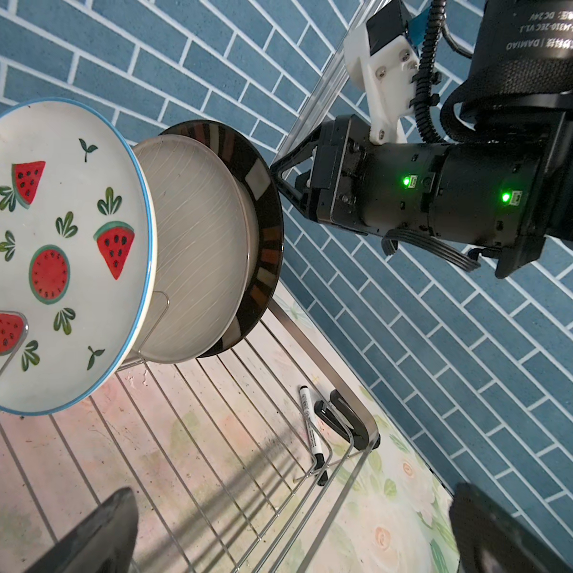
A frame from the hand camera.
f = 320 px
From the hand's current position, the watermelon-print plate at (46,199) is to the left.
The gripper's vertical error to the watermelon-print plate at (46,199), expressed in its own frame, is 5.2 centimetres up.
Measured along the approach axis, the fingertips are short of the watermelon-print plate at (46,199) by 19.1 centimetres.
